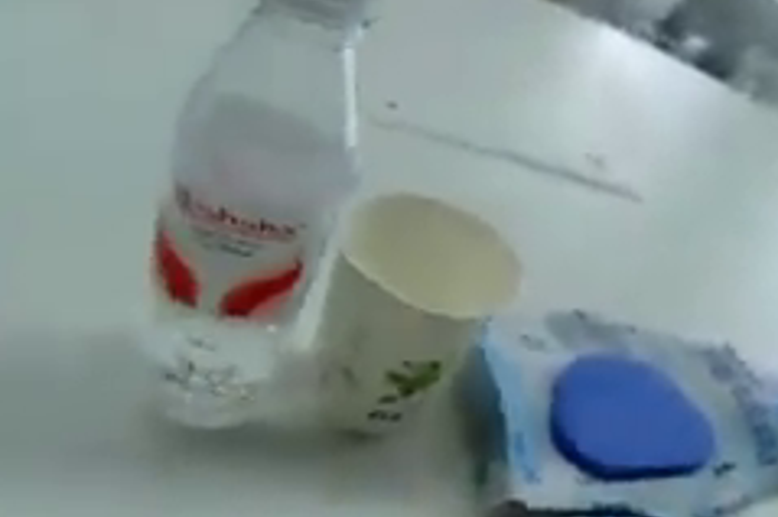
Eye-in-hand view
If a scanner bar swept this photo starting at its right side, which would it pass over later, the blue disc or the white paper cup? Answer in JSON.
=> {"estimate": "the white paper cup"}
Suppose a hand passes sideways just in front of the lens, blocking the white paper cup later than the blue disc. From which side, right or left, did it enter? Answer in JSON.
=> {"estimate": "right"}
